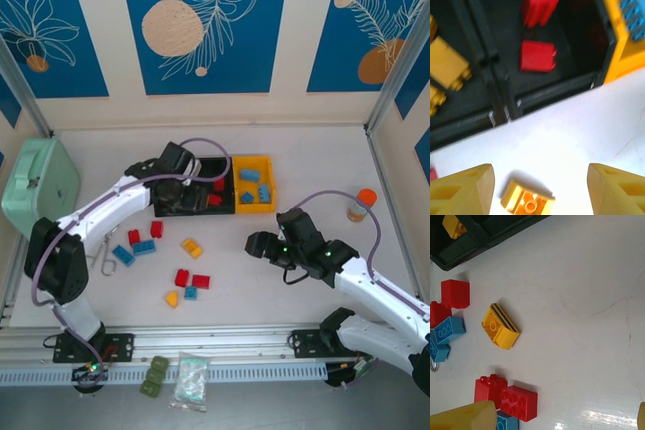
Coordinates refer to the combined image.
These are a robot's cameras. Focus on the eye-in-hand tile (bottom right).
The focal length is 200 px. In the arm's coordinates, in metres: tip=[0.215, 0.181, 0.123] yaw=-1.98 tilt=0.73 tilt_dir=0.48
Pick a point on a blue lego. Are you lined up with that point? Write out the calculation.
Blue lego: pixel (506, 427)
Spot straight below the gripper: (636, 372)
Error right in the picture ≈ -0.159 m
Error up in the picture ≈ -0.086 m
Picture right, in the arm's axes = (cos(yaw), sin(yaw)) = (cos(-1.98), sin(-1.98)) = (-0.398, -0.917)
Picture up, in the arm's axes = (-sin(yaw), cos(yaw)) = (0.917, -0.398)
Move = error right · picture right + error up · picture up = -0.159 · (-0.398, -0.917) + (-0.086) · (0.917, -0.398) = (-0.016, 0.180) m
New position = tip + move = (0.215, 0.181) + (-0.016, 0.180) = (0.199, 0.361) m
Distance to move = √((-0.016)² + 0.180²) = 0.181 m
Lined up (within 0.02 m)? 0.181 ≥ 0.02, so no
